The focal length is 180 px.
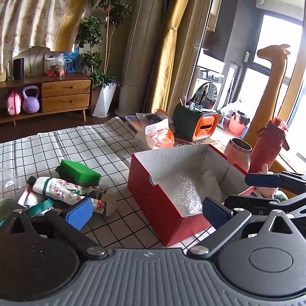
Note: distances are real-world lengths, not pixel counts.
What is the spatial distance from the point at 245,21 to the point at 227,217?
10.078ft

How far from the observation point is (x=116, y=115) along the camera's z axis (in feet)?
6.535

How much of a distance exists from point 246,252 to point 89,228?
34.9cm

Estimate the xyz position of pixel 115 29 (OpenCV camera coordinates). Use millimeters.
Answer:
(-378, -1319, 1500)

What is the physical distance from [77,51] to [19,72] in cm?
64.6

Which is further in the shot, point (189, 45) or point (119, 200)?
point (189, 45)

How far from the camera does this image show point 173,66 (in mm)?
1724

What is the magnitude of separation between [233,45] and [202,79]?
922 mm

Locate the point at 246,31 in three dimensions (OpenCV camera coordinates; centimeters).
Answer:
(152.0, -196.1, 202.3)

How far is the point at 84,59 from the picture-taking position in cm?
159.0

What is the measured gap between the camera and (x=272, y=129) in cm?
51.6

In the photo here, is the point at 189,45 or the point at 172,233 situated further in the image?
the point at 189,45

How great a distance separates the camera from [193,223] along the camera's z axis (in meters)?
0.311

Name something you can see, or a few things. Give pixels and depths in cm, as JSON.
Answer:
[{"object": "red box", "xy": [150, 198], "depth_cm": 36.3}, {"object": "printed cloth roll", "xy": [60, 188], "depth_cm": 29.9}, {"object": "green sponge", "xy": [80, 173], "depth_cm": 36.0}, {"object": "checked cloth", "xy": [56, 146], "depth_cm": 53.5}]

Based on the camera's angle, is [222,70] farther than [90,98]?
Yes

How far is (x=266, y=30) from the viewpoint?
1.960 m

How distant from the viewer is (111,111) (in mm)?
2051

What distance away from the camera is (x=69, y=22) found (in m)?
1.244
